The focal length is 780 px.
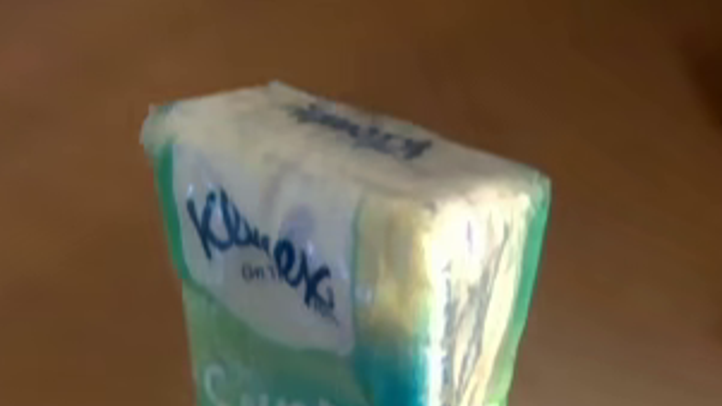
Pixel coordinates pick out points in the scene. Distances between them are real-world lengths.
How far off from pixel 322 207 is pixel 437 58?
0.229 meters

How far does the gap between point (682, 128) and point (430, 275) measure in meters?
0.279

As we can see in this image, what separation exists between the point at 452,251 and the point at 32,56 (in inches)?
9.07

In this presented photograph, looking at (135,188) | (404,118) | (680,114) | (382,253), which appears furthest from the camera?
(680,114)

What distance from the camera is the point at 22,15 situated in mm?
269

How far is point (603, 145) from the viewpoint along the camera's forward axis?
12.23 inches

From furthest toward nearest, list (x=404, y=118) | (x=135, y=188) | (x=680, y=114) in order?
(x=680, y=114) → (x=404, y=118) → (x=135, y=188)

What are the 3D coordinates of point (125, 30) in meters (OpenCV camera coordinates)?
(-0.082, -0.061, 0.277)

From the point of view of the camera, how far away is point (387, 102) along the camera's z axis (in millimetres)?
293

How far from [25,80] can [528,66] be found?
18.7 cm

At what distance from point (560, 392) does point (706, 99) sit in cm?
14.3

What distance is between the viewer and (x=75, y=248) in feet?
0.850

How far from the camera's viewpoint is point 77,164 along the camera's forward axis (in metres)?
0.264

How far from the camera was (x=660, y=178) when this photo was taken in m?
0.314

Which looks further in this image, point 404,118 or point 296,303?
point 404,118

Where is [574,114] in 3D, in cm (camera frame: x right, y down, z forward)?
(8.7, -3.6, 31.0)

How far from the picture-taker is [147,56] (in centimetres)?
27.6

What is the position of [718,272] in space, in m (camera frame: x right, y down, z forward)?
(0.147, 0.028, 0.312)

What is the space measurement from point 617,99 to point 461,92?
69mm

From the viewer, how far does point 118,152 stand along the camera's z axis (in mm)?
268

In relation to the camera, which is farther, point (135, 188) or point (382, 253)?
point (135, 188)

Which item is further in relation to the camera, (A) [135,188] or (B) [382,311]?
(A) [135,188]

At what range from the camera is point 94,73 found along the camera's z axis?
27.1 cm
